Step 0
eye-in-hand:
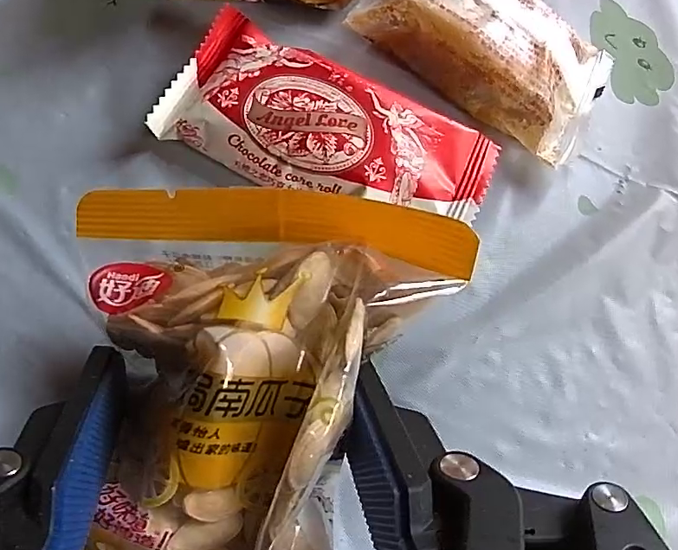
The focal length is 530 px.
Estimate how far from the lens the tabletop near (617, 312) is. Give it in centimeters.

It's roughly 14.6 cm from the lens.

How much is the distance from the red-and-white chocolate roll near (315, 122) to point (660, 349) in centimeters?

12.6 cm or so.

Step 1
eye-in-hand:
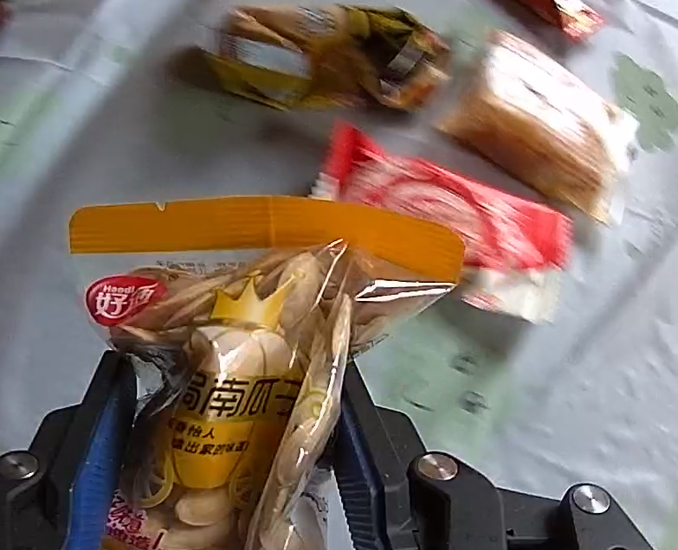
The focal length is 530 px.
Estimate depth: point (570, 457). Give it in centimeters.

That's 15.7 cm.

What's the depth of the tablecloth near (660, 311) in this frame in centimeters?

I'd say 18.4 cm.

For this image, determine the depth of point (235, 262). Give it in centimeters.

About 10.3 cm from the camera.

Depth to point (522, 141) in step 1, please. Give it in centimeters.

19.1 cm, roughly.

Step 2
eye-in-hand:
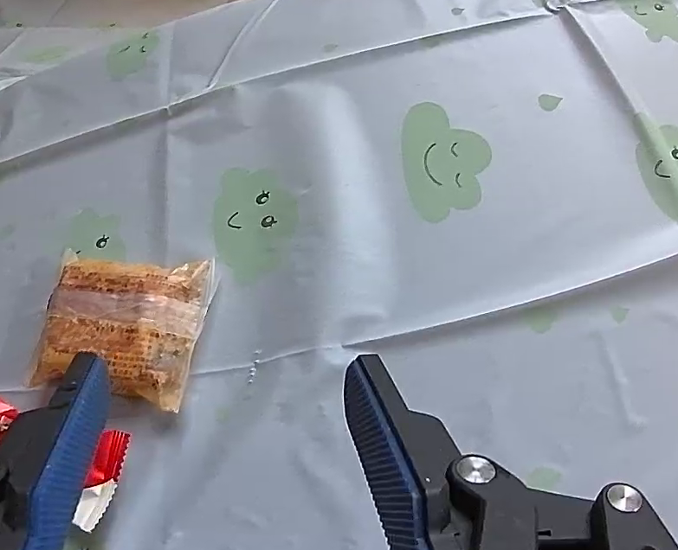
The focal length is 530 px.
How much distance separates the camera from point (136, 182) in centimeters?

I'd say 28.4 cm.

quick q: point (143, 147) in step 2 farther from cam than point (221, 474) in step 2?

Yes

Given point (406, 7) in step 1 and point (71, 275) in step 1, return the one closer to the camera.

Point (71, 275) in step 1 is in front.

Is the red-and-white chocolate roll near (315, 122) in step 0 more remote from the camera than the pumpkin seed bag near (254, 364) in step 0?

Yes

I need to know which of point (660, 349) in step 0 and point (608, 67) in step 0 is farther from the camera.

Point (608, 67) in step 0 is deeper.

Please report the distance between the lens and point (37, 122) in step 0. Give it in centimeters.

It's roughly 13.8 cm from the lens.

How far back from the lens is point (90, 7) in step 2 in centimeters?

62.1 cm or so.

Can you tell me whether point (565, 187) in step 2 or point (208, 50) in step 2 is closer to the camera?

Point (565, 187) in step 2, it seems.

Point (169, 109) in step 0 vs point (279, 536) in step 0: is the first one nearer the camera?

No

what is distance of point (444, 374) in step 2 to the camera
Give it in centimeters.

20.9 cm, roughly.

